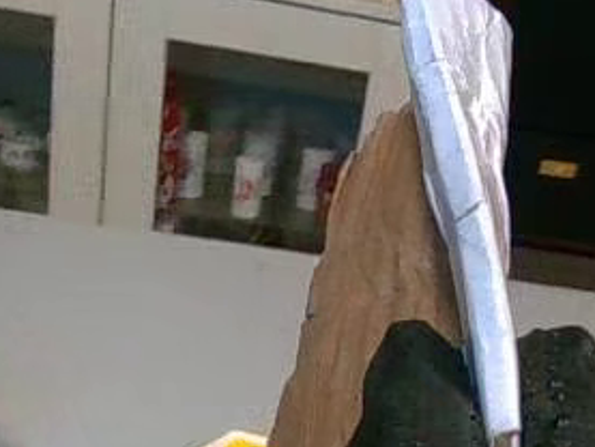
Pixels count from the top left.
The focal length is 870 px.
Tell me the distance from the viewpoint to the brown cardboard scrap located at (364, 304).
4.9 inches
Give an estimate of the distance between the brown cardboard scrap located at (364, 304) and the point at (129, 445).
12.0 inches
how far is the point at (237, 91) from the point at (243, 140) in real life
2.5 inches
